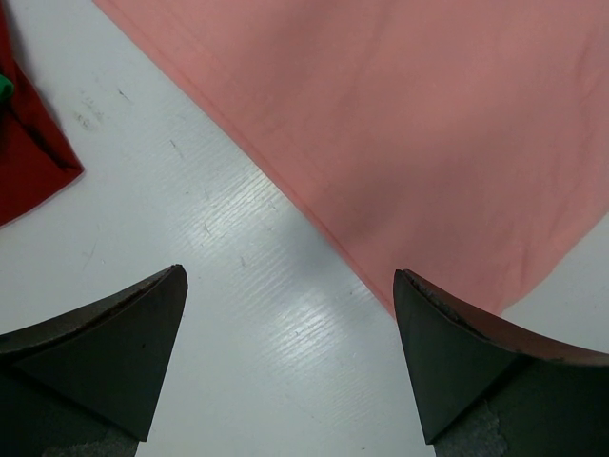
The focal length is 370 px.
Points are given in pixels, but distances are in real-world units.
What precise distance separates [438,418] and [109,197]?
0.282 meters

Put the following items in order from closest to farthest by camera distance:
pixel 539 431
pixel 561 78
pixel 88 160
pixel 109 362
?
pixel 539 431 → pixel 109 362 → pixel 561 78 → pixel 88 160

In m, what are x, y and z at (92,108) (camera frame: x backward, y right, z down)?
(-0.286, -0.163, -0.095)

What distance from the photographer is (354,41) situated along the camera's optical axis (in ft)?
0.865

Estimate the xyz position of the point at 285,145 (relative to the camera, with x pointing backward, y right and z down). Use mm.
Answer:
(-277, -13, -64)

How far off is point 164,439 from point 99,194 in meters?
0.213

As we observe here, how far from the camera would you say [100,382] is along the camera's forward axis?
0.288ft

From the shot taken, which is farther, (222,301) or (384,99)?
(222,301)

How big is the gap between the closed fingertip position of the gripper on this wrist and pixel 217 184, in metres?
0.159

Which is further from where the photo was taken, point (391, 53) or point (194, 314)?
point (194, 314)

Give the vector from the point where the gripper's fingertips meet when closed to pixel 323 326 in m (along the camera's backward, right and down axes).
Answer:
(-0.145, 0.022, 0.057)

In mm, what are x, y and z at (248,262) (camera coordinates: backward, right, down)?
(-292, -42, 25)

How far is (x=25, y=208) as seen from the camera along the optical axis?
0.952 feet

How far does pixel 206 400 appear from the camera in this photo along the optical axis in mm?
309

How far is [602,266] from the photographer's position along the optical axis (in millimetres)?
274

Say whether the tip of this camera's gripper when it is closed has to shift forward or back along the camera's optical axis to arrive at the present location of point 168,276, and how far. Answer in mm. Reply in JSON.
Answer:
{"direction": "back", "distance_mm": 18}

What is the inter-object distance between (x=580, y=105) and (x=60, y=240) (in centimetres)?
40.9

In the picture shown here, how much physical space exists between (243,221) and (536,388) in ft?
0.809

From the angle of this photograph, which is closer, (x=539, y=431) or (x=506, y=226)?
(x=539, y=431)

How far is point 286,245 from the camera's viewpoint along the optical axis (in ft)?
0.946

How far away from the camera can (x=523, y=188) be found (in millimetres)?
270

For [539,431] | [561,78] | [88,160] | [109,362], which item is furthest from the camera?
[88,160]

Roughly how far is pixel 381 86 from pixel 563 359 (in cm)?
24.1

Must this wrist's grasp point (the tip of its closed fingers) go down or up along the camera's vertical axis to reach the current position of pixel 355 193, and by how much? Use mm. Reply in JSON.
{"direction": "up", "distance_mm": 45}

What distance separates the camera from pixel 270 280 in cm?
29.3

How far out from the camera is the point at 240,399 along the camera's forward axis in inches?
12.08

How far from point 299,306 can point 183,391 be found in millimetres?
124
